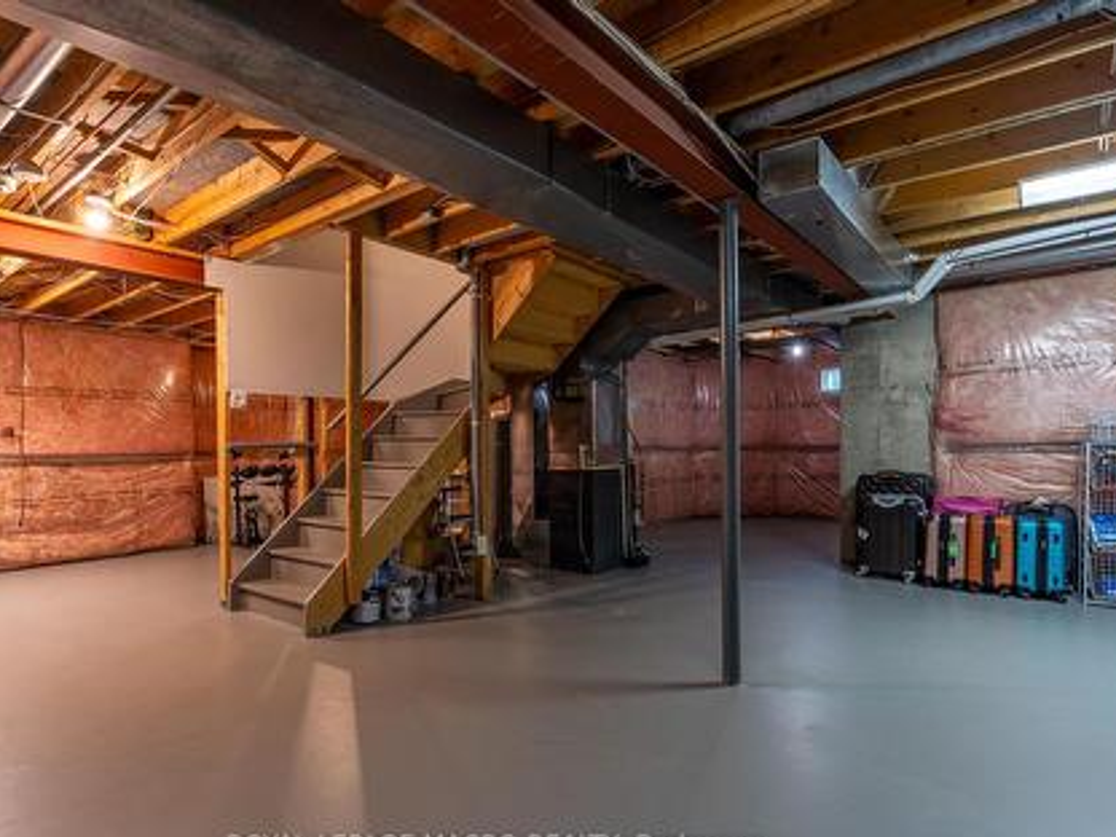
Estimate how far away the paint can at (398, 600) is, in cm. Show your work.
Edges: (401, 583), (400, 622)
Actual span: about 26.7 cm
Span in the image = sqrt((401 - 400)^2 + (622 - 583)^2) = 39 px
Focal length: about 650 px
Depth = focal length * actual span / span in the image = 650 * 26.7 / 39 = 445.0 cm
